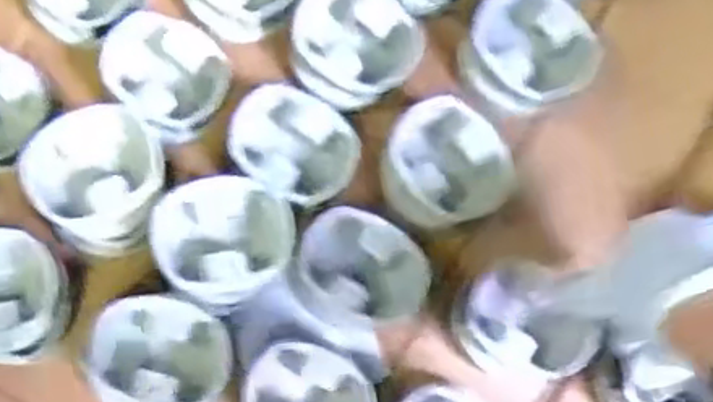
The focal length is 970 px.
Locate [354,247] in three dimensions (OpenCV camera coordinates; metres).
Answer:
(-0.002, 0.030, 0.625)

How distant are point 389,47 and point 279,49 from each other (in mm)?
70

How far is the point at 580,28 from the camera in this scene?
2.106 ft

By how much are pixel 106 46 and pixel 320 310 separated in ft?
0.710

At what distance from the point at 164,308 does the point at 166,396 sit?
0.055m

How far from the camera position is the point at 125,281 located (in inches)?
24.22

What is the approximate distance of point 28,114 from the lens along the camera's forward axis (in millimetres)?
603

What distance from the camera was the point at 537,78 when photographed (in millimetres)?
656

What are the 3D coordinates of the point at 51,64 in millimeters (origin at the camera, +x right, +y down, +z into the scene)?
(-204, -93, 640)

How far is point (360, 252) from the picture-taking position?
0.615m

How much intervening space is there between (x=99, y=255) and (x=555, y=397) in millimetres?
309

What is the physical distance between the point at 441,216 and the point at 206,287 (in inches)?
6.26

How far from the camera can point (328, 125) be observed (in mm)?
617

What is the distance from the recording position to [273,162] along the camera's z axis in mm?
613

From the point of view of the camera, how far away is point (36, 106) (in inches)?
23.65

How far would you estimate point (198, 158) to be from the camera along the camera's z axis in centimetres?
63.3

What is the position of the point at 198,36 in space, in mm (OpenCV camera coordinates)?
(-101, -105, 624)

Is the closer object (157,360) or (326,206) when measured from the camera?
(157,360)

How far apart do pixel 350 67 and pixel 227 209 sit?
0.132 metres
